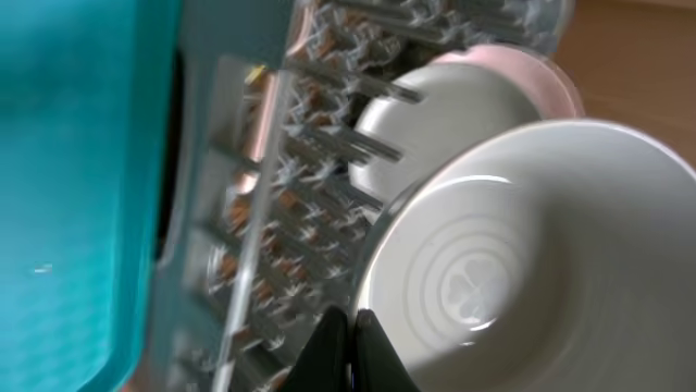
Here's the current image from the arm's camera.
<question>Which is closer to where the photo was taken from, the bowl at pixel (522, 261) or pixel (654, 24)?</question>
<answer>The bowl at pixel (522, 261)</answer>
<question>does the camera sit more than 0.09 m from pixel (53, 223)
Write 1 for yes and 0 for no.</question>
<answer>1</answer>
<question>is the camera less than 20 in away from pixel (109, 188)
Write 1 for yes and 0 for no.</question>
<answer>1</answer>
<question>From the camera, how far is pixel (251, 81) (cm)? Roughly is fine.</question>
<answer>18 cm</answer>
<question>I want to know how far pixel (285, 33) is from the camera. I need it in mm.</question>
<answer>157 mm</answer>
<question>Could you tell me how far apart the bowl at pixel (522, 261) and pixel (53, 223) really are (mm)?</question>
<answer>250 mm</answer>
